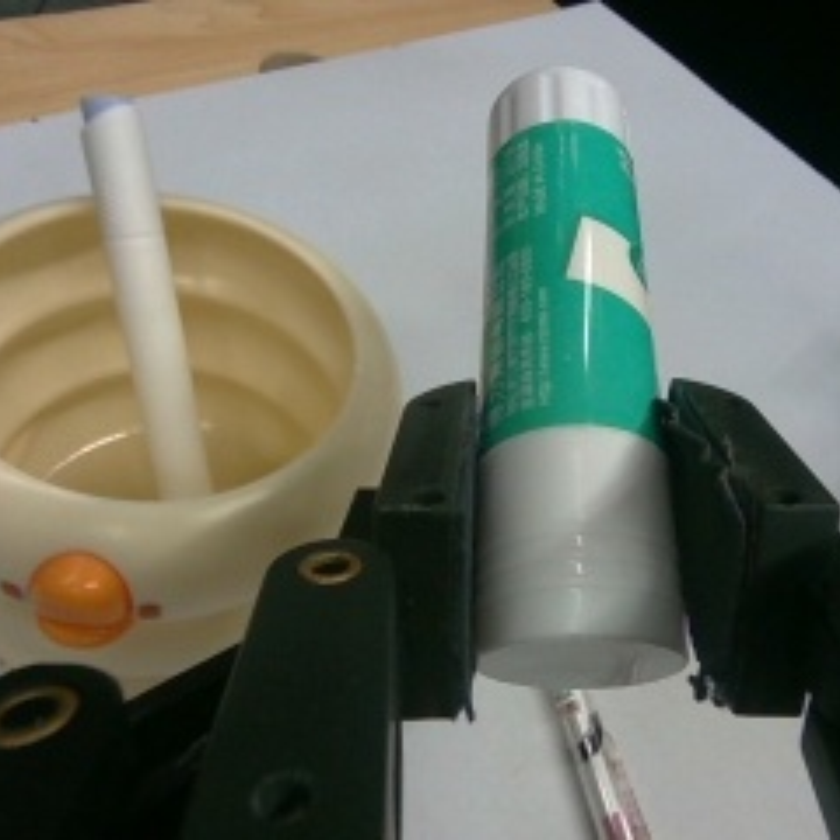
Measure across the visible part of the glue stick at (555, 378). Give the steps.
True size ≈ 2.3 cm
Edge pixels: (484, 378), (656, 378)
Apparent size = 656 - 484 = 172 px
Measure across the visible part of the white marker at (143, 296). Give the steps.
True size ≈ 1.2 cm
Edge pixels: (116, 303), (174, 290)
Apparent size = √((174 - 116)² + (303 - 290)²) = 59 px
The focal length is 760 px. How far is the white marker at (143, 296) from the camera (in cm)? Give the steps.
Depth = focal length × true size / apparent size = 760 × 1.2 / 59 = 15.5 cm
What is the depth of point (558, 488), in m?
0.09
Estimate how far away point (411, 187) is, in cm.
36.0
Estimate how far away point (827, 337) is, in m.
0.40
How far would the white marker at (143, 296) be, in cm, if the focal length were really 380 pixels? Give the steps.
Depth = focal length × true size / apparent size = 380 × 1.2 / 59 = 7.7 cm
